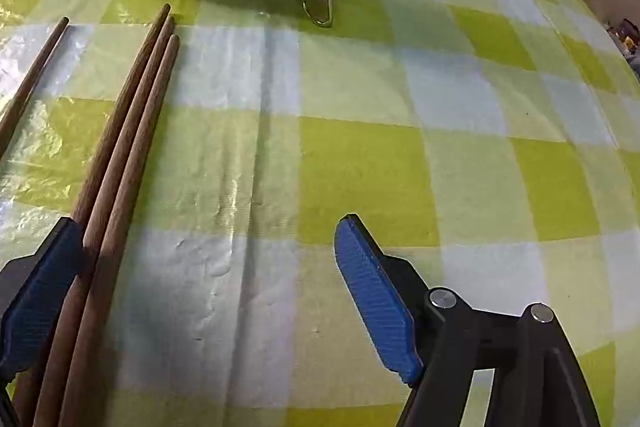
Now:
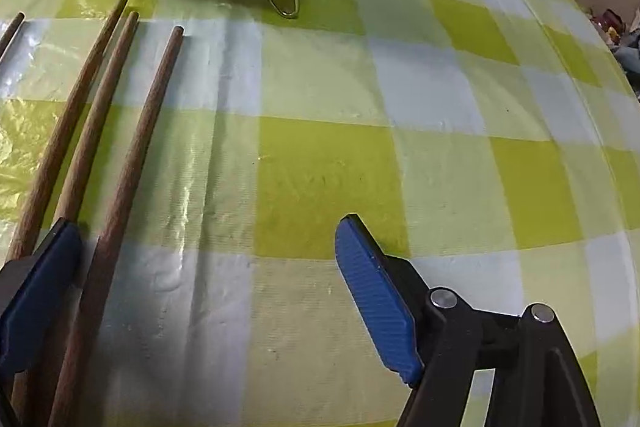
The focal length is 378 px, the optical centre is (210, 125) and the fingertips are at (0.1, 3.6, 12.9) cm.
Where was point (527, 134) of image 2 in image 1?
[547, 135]
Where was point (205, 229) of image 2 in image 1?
[253, 217]
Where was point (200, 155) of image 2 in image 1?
[246, 151]
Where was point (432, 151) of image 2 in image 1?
[458, 150]
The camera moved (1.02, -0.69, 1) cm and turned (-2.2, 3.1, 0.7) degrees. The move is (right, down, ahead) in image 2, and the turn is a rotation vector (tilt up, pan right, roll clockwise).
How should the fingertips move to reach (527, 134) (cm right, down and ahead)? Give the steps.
Match in image 1: (547, 135)
Lens distortion: large, but it has little effect on this depth
With the camera's turn undone = (547, 135) rotated by (2.2, -3.1, -0.7) degrees = (512, 117)
Shift in y = 117 - 134 = -17 px
Pixels from centre = 117 - 125 = -8 px
Depth = (focal length * move down - pixels from centre * move ahead) / shift = (378 * (-0.69) - (-8) * 1) / (-17) = (-260.82 - (-8)) / (-17) = -252.82 / (-17) = 14.9 cm
Right of the camera ≈ 17.0 cm
Down from the camera ≈ 0.4 cm
Offset = (right, down, depth) - fingertips = (17.0, 0.4, 14.9) - (0.1, 3.6, 12.9) = (16.9, -3.2, 2.0) cm
If I closed now, would that point be between the fingertips? no
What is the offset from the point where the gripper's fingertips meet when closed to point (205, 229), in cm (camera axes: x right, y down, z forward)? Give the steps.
Match in image 1: (253, 217)
Lens distortion: small
With the camera's turn undone = (253, 217) rotated by (2.2, -3.1, -0.7) degrees = (233, 201)
Shift in x = 233 - 205 = 28 px
Pixels from centre = 233 - 210 = 23 px
Depth = (focal length * move right - pixels from centre * move ahead) / shift = (378 * 1.02 - 23 * 1) / 28 = (385.56 - 23) / 28 = 362.56 / 28 = 12.9 cm
Right of the camera = (x - centre x) * depth / focal length = (205 - 210) * 12.9 / 378 = -0.2 cm
Down from the camera = (y - centre y) * depth / focal length = (229 - 125) * 12.9 / 378 = 3.5 cm
Offset = (right, down, depth) - fingertips = (-0.2, 3.5, 12.9) - (0.1, 3.6, 12.9) = (-0.3, -0.1, 0.0) cm
If I closed now, would that point be between the fingertips? yes
